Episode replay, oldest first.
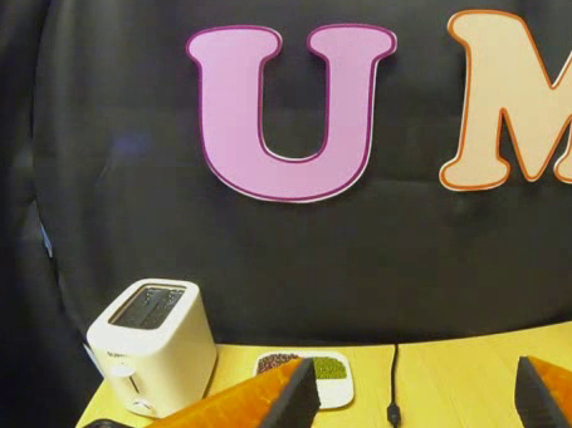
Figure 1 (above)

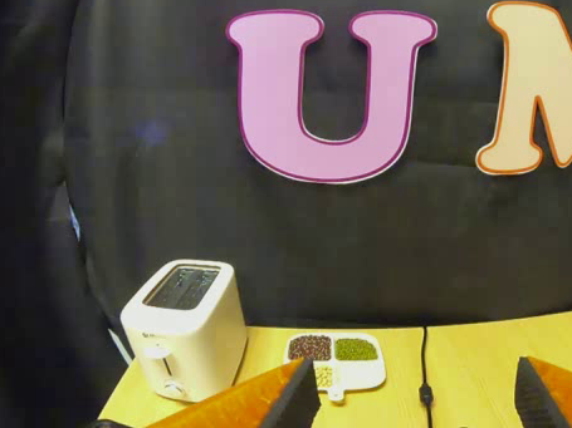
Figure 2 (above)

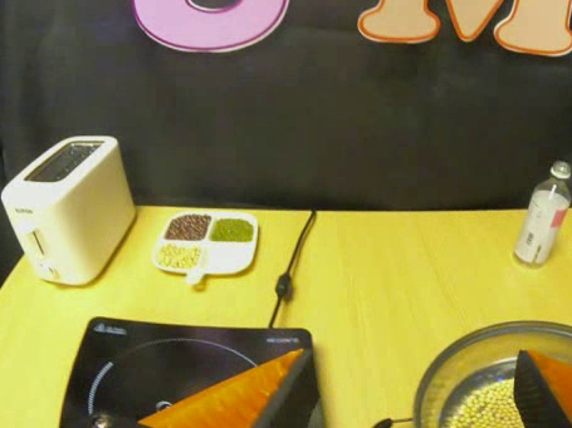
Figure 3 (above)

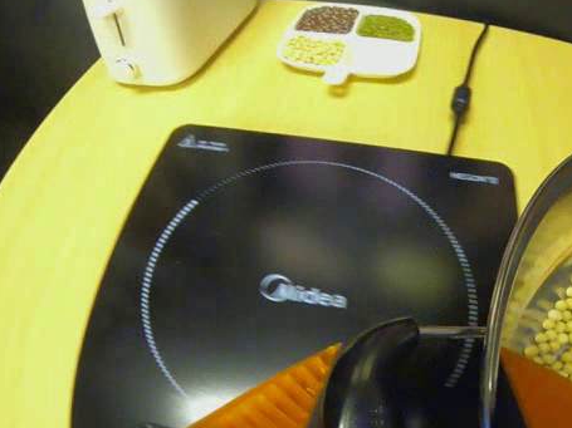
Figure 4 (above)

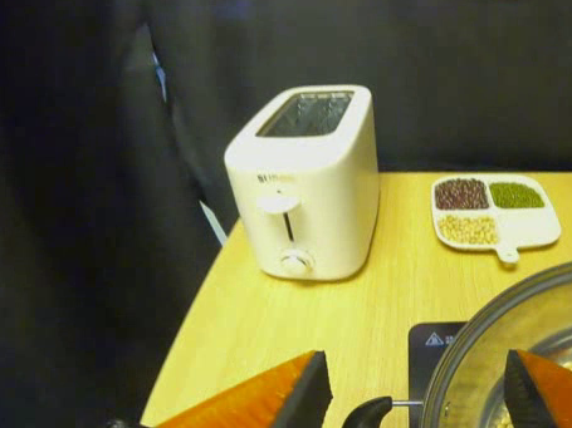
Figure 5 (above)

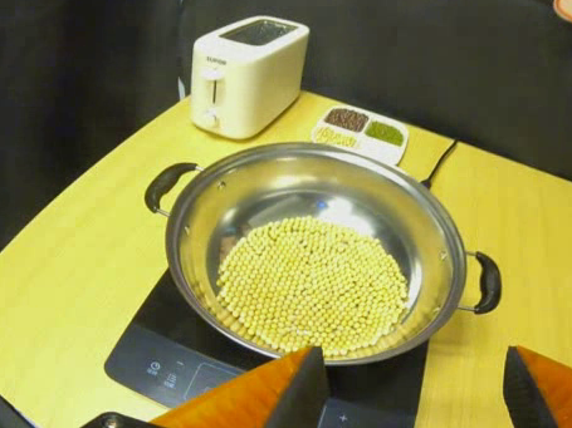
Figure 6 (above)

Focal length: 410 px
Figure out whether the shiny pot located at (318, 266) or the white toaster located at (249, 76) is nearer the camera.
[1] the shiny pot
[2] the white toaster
[1] the shiny pot
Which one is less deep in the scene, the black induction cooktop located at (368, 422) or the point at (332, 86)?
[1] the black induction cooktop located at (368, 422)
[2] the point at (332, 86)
[1] the black induction cooktop located at (368, 422)
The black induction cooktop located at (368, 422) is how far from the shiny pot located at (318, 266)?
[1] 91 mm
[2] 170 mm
[2] 170 mm
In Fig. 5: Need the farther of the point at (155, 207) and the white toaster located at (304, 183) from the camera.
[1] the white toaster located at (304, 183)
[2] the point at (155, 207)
[2] the point at (155, 207)
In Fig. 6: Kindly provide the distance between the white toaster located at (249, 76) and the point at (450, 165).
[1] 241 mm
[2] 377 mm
[2] 377 mm
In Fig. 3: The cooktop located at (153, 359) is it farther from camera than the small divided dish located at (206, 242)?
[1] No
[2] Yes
[1] No
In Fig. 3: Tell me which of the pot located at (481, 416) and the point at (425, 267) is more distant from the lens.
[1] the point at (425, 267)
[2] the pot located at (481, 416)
[1] the point at (425, 267)
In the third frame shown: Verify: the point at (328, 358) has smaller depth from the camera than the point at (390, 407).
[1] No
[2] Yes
[1] No
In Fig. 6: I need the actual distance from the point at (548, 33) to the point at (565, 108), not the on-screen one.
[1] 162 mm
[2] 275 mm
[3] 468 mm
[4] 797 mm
[1] 162 mm
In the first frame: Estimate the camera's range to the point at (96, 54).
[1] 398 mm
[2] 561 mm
[2] 561 mm
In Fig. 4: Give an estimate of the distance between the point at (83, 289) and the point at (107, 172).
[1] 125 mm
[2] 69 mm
[1] 125 mm
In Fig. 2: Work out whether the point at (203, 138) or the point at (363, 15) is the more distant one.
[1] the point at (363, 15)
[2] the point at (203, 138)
[2] the point at (203, 138)
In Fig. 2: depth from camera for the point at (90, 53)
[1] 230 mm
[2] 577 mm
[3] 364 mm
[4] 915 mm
[2] 577 mm
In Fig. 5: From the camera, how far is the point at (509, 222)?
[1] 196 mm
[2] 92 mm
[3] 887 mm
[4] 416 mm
[4] 416 mm
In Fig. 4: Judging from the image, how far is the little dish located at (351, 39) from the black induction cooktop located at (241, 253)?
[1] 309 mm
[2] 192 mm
[1] 309 mm
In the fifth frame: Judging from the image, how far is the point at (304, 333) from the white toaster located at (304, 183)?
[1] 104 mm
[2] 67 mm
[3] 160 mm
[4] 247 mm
[3] 160 mm
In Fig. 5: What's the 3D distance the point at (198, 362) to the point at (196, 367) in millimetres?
5 mm.
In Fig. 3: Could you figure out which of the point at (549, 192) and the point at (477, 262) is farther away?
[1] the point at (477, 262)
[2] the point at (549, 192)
[1] the point at (477, 262)
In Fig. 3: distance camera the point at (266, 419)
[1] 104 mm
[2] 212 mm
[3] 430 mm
[1] 104 mm
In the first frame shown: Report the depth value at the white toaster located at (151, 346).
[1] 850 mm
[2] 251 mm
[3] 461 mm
[3] 461 mm
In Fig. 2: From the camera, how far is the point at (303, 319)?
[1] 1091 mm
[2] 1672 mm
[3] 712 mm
[3] 712 mm
